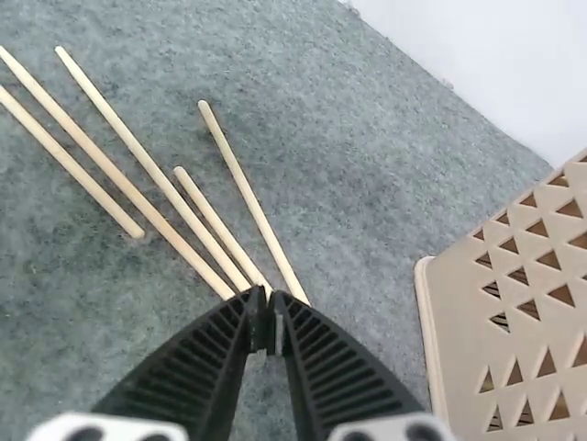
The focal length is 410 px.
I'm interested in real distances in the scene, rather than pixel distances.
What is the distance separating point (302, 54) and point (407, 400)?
0.296 metres

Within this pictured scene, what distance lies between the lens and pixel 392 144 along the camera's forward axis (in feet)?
1.027

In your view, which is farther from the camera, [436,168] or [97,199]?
[436,168]

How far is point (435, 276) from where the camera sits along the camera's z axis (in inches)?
9.34

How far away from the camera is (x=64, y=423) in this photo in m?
0.068

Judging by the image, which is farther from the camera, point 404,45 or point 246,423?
point 404,45

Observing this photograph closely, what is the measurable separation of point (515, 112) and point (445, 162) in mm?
128

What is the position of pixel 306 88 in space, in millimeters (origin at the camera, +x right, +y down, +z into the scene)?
(3, -97, 304)

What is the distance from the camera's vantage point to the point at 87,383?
15.2 cm

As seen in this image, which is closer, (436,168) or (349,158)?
(349,158)

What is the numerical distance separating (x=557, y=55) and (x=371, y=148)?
0.203m

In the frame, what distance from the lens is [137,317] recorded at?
0.170 metres

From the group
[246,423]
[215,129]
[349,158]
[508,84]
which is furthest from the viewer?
[508,84]

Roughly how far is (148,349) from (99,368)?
0.060 feet

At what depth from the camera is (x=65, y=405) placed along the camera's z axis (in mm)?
146

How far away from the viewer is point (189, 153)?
22.5cm

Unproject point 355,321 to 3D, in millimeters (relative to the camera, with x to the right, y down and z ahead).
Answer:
(27, 52, 215)

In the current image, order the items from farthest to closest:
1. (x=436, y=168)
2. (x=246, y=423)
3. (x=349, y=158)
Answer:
1. (x=436, y=168)
2. (x=349, y=158)
3. (x=246, y=423)

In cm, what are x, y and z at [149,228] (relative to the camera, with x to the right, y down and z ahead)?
(-7.1, 0.3, 19.2)

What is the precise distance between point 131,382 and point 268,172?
0.173 m

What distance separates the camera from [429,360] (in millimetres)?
219

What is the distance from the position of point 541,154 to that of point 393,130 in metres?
0.190

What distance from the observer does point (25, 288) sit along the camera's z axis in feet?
0.520
